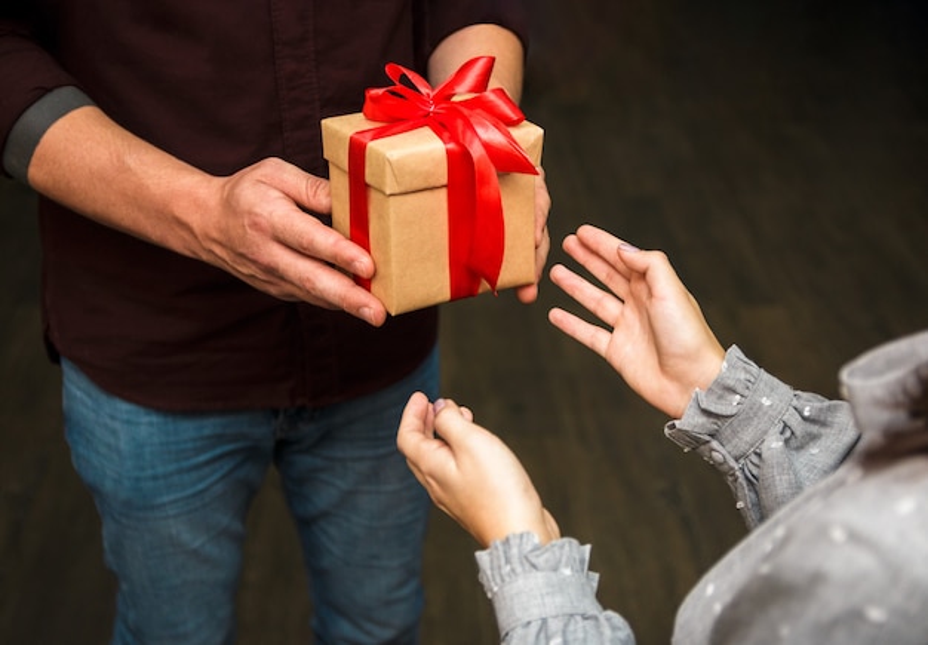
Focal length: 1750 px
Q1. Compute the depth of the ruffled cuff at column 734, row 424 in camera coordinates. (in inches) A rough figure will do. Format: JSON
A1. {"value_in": 57}

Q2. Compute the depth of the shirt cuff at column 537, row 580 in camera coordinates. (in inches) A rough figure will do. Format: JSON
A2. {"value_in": 50}

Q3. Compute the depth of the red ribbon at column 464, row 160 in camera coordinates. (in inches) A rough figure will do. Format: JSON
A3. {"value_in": 54}

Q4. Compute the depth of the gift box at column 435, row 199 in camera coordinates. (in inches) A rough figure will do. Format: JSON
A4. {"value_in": 55}

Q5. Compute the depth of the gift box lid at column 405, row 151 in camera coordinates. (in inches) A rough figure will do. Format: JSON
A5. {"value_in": 53}

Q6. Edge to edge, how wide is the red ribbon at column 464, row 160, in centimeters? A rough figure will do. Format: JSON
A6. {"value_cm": 14}

